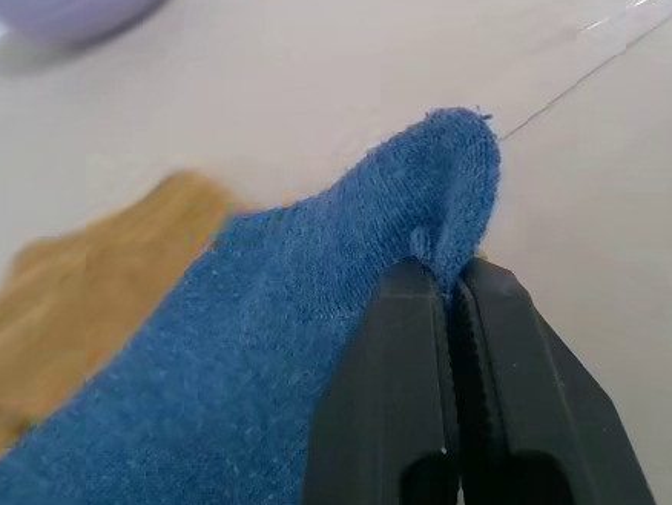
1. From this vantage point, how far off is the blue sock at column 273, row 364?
11 centimeters
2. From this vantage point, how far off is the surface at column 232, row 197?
19 centimeters
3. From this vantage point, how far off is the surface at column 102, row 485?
11 centimeters
